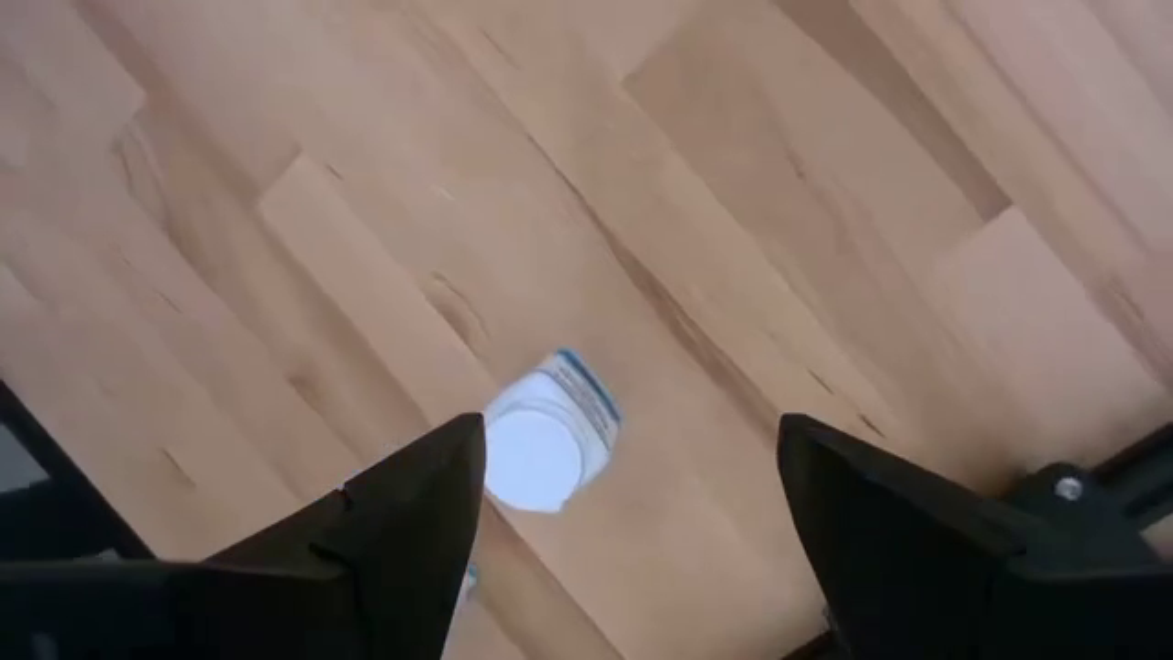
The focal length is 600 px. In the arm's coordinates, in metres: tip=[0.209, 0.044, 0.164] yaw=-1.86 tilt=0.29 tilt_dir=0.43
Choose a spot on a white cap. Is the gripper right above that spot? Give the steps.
White cap: pixel (536, 451)
Where the gripper would land: (676, 318)
Error right in the picture: about -0.045 m
Error up in the picture: about -0.039 m
Picture right, in the arm's axes = (cos(yaw), sin(yaw)) = (cos(-1.86), sin(-1.86)) = (-0.285, -0.958)
Picture up, in the arm's axes = (-sin(yaw), cos(yaw)) = (0.958, -0.285)
Move = error right * picture right + error up * picture up = -0.045 * (-0.285, -0.958) + (-0.039) * (0.958, -0.285) = (-0.025, 0.054) m
New position = tip + move = (0.209, 0.044) + (-0.025, 0.054) = (0.184, 0.098) m
Distance to move = sqrt((-0.025)^2 + 0.054^2) = 0.060 m
Lined up (within 0.02 m)? 0.060 >= 0.02, so no
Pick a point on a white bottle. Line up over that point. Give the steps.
White bottle: pixel (552, 418)
Where the gripper would land: (676, 318)
Error right in the picture: about -0.039 m
Error up in the picture: about -0.027 m
Picture right, in the arm's axes = (cos(yaw), sin(yaw)) = (cos(-1.86), sin(-1.86)) = (-0.285, -0.958)
Picture up, in the arm's axes = (-sin(yaw), cos(yaw)) = (0.958, -0.285)
Move = error right * picture right + error up * picture up = -0.039 * (-0.285, -0.958) + (-0.027) * (0.958, -0.285) = (-0.015, 0.045) m
New position = tip + move = (0.209, 0.044) + (-0.015, 0.045) = (0.194, 0.089) m
Distance to move = sqrt((-0.015)^2 + 0.045^2) = 0.047 m
Lined up already (within 0.02 m)? 0.047 >= 0.02, so no
